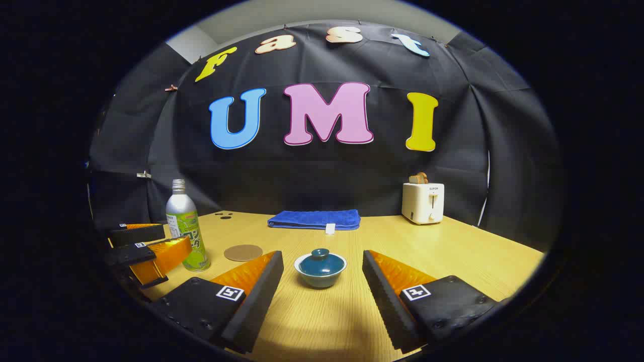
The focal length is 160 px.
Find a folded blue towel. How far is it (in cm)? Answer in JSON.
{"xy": [316, 219], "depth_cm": 60.7}
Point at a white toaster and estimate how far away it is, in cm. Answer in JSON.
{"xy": [423, 202], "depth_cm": 48.0}
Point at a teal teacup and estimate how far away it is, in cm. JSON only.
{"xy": [320, 269], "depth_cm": 20.4}
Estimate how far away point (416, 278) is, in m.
0.081
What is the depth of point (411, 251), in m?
0.312
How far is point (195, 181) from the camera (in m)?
0.738
